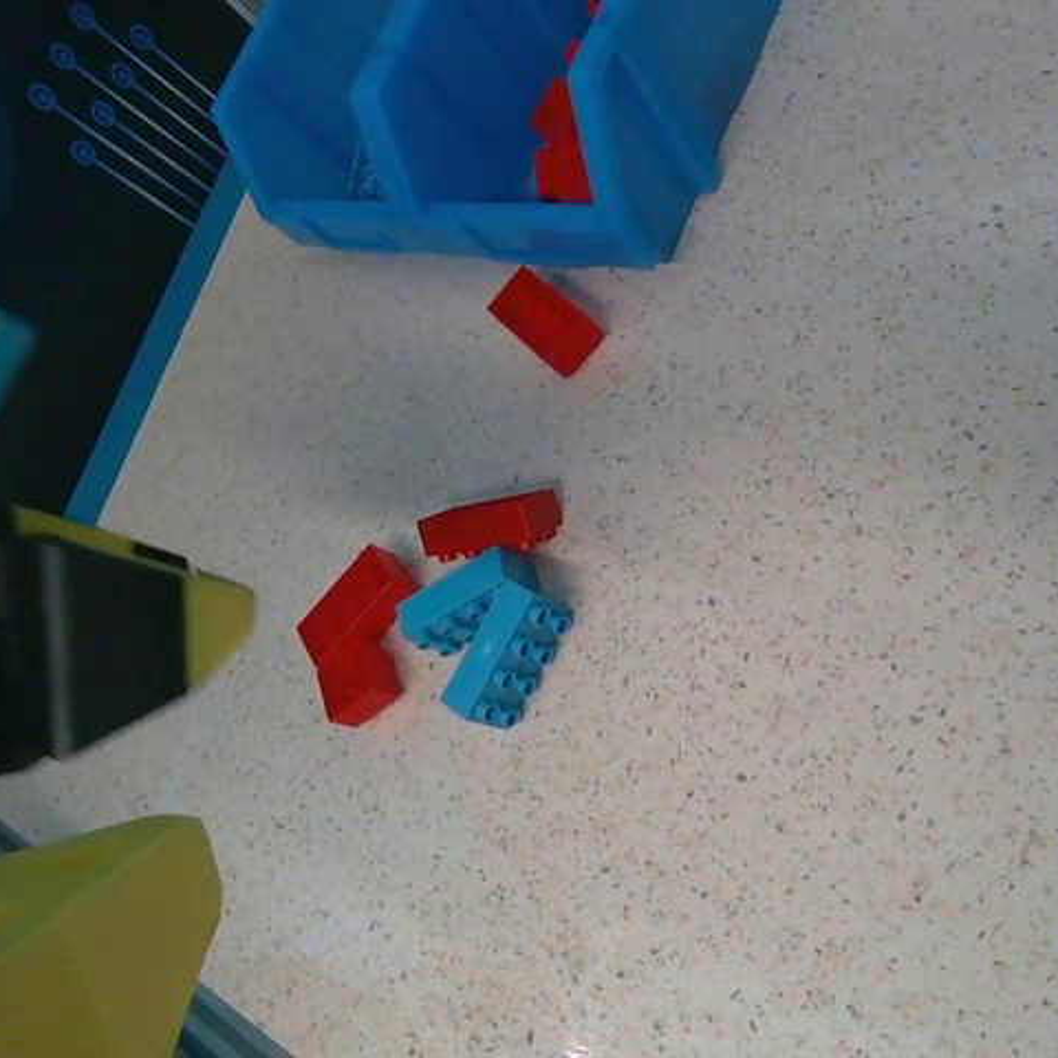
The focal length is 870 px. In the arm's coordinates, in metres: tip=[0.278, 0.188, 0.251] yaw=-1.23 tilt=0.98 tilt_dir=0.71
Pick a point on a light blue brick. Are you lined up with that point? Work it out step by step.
Light blue brick: at (439, 618)
Where the gripper would land if lowered straight down: (986, 897)
Gap right in the image ≈ -0.216 m
Gap up in the image ≈ 0.126 m
Image right, in the arm's axes = (cos(yaw), sin(yaw)) = (cos(-1.23), sin(-1.23)) = (0.334, -0.942)
Image up, in the arm's axes = (-sin(yaw), cos(yaw)) = (0.942, 0.334)
Move = gap right × image right + gap up × image up = -0.216 × (0.334, -0.942) + 0.126 × (0.942, 0.334) = (0.047, 0.246) m
Target = tip + move = (0.278, 0.188) + (0.047, 0.246) = (0.325, 0.434) m
Length of the move = √(0.047² + 0.246²) = 0.250 m
Lined up (within 0.02 m)? 0.250 ≥ 0.02, so no
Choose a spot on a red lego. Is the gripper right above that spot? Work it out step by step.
Red lego: at (519, 523)
Where the gripper would land if lowered straight down: (986, 897)
Gap right in the image ≈ -0.173 m
Gap up in the image ≈ 0.164 m
Image right, in the arm's axes = (cos(yaw), sin(yaw)) = (cos(-1.23), sin(-1.23)) = (0.334, -0.942)
Image up, in the arm's axes = (-sin(yaw), cos(yaw)) = (0.942, 0.334)
Move = gap right × image right + gap up × image up = -0.173 × (0.334, -0.942) + 0.164 × (0.942, 0.334) = (0.097, 0.218) m
Target = tip + move = (0.278, 0.188) + (0.097, 0.218) = (0.375, 0.406) m
Length of the move = √(0.097² + 0.218²) = 0.239 m
Lined up (within 0.02 m)? 0.239 ≥ 0.02, so no
